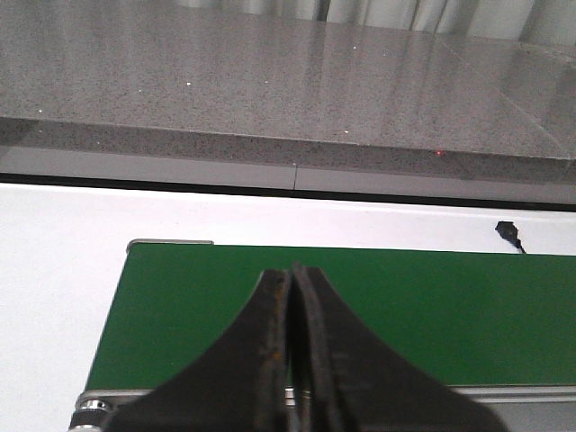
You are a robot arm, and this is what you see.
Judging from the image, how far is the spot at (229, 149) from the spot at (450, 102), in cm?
approximately 39 centimetres

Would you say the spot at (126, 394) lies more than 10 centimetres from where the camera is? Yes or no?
yes

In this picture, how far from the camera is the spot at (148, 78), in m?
approximately 0.68 metres

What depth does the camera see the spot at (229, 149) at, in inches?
approximately 23 inches

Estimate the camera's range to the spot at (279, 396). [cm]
approximately 7 centimetres

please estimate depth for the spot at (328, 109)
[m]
approximately 0.66 metres

